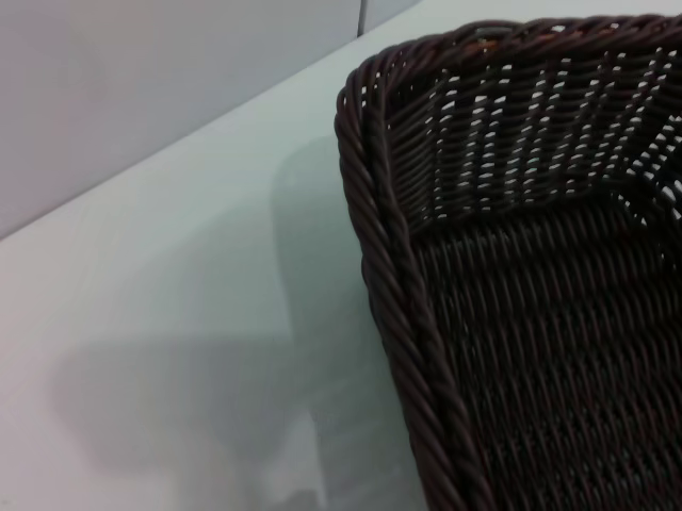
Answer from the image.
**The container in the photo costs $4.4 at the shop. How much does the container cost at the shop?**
It costs $4.4.

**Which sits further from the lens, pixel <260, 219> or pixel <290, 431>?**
pixel <260, 219>

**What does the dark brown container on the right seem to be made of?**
Woven wicker-like strands

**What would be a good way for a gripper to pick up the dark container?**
Grip it by its thick rim

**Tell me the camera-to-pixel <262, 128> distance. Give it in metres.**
0.401m

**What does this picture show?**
A dark brown woven basket sits on a pale surface, with soft shadows falling to its left.

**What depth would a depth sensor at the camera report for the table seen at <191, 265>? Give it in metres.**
0.361m

